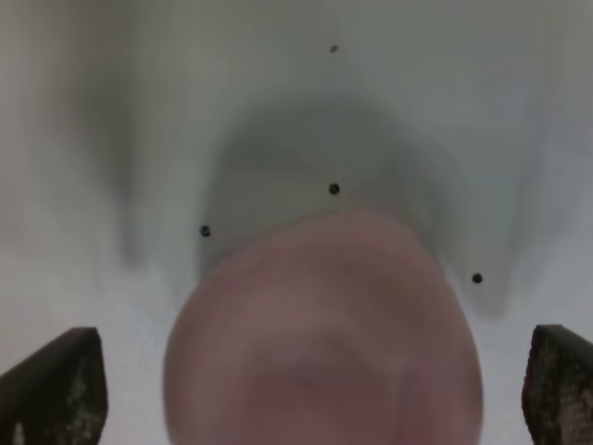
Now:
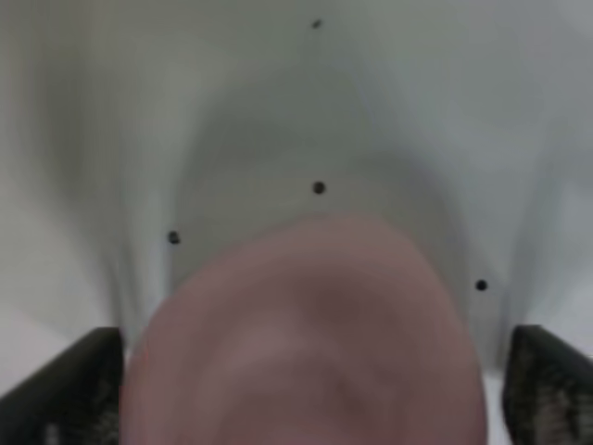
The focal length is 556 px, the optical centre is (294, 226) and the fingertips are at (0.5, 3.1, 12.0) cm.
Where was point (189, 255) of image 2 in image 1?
[219, 245]
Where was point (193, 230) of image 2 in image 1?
[222, 224]
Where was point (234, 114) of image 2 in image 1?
[261, 124]
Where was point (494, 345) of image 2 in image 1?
[487, 329]
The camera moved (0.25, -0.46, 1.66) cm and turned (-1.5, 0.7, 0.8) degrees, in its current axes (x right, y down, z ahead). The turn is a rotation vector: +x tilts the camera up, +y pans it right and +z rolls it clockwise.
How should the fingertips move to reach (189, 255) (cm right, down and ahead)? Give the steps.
In image 1: (219, 245)
Lens distortion: small
Without the rotation = (219, 245) rotated by (1.5, -0.7, -0.8) degrees = (212, 232)
Parallax in x = 212 − 189 = 23 px
Pixels from centre = 212 − 294 = -82 px
Depth = (focal length × move right − pixels from centre × move ahead) / parallax = (556 × 0.25 − (-82) × 1.66) / 23 = (139 − (-136.12)) / 23 = 275.12 / 23 = 12.0 cm
Right of the camera = (x − centre x) × depth / focal length = (189 − 294) × 12.0 / 556 = -2.3 cm
Down from the camera = (y − centre y) × depth / focal length = (255 − 226) × 12.0 / 556 = 0.6 cm
Offset = (right, down, depth) − fingertips = (-2.3, 0.6, 12.0) − (0.5, 3.1, 12.0) = (-2.8, -2.5, 0.0) cm
Between the fingers? no
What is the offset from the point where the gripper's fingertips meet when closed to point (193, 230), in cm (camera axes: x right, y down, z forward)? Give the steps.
In image 1: (222, 224)
Lens distortion: small
Without the rotation = (222, 224) rotated by (1.5, -0.7, -0.8) degrees = (215, 210)
Parallax in x = 215 − 193 = 22 px
Pixels from centre = 215 − 294 = -79 px
Depth = (focal length × move right − pixels from centre × move ahead) / parallax = (556 × 0.25 − (-79) × 1.66) / 22 = (139 − (-131.14)) / 22 = 270.14 / 22 = 12.3 cm
Right of the camera = (x − centre x) × depth / focal length = (193 − 294) × 12.3 / 556 = -2.2 cm
Down from the camera = (y − centre y) × depth / focal length = (230 − 226) × 12.3 / 556 = 0.1 cm
Offset = (right, down, depth) − fingertips = (-2.2, 0.1, 12.3) − (0.5, 3.1, 12.0) = (-2.7, -3.0, 0.3) cm
Between the fingers? no
